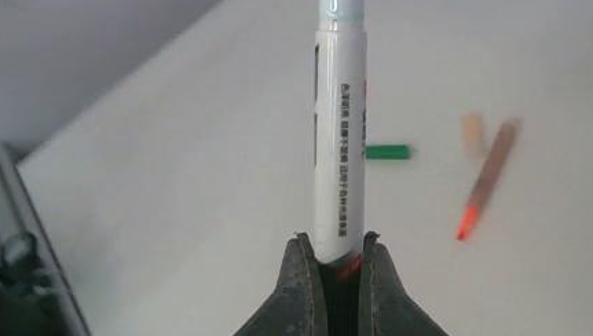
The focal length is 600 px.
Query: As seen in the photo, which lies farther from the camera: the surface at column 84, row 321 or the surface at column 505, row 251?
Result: surface at column 84, row 321
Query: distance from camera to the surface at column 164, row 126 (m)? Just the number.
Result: 0.623
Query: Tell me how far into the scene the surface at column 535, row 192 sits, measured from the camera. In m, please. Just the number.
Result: 0.401
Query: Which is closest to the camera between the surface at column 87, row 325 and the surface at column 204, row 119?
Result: surface at column 87, row 325
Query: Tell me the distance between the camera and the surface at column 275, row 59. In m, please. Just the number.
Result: 0.610
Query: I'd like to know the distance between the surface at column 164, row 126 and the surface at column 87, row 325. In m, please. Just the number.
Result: 0.212
